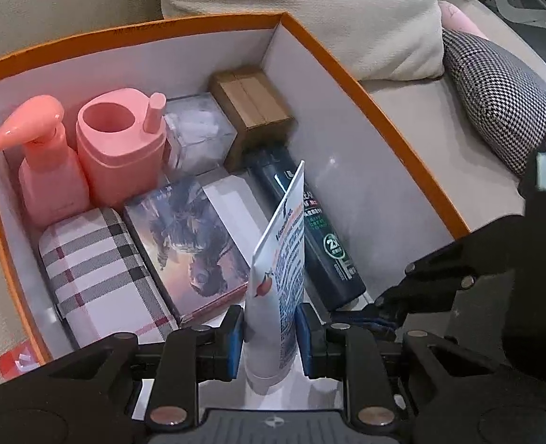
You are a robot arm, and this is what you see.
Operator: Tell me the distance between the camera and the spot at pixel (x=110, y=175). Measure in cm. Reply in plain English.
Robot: The spot at pixel (x=110, y=175) sits 19.1 centimeters from the camera.
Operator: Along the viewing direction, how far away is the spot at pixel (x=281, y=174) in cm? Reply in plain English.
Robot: By my estimate, the spot at pixel (x=281, y=174) is 26.7 centimeters from the camera.
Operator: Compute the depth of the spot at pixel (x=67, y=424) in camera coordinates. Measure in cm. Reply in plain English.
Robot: The spot at pixel (x=67, y=424) has a depth from the camera of 5.0 centimeters.
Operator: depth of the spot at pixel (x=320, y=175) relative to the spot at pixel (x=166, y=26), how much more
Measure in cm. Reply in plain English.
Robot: The additional distance from the camera to the spot at pixel (x=320, y=175), beyond the spot at pixel (x=166, y=26), is 9.0 centimeters.
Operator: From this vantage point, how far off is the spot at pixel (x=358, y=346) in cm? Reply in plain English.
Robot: The range from the camera to the spot at pixel (x=358, y=346) is 8.9 centimeters.
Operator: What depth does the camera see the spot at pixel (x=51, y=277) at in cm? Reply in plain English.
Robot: The estimated depth of the spot at pixel (x=51, y=277) from the camera is 18.1 centimeters.
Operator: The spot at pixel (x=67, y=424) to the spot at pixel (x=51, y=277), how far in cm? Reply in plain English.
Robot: Measured point to point, the spot at pixel (x=67, y=424) and the spot at pixel (x=51, y=277) are 16.2 centimeters apart.
